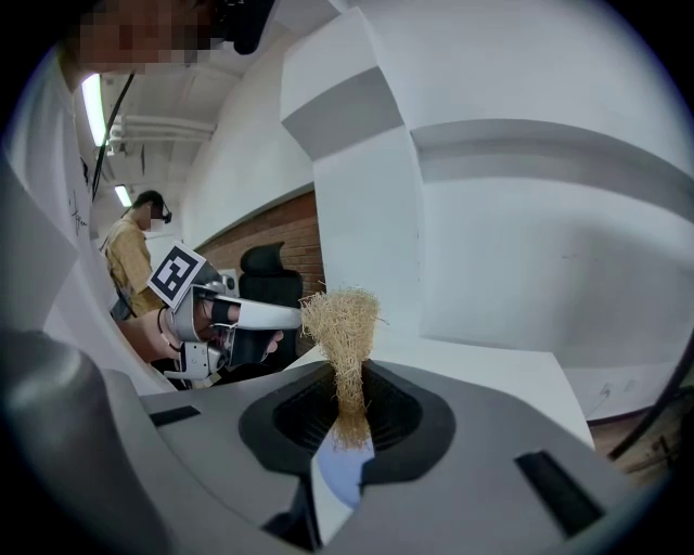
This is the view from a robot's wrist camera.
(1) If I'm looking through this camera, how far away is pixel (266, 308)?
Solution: About 16.7 centimetres.
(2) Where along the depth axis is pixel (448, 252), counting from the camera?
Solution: About 54.1 centimetres.
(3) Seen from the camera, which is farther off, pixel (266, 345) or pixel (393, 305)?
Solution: Pixel (393, 305).
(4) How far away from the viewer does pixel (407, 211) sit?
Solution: About 49.9 centimetres.
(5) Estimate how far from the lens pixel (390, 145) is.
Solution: About 46.3 centimetres.
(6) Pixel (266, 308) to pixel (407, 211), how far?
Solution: About 50.1 centimetres.
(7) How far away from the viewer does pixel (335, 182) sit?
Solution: About 59.9 centimetres.
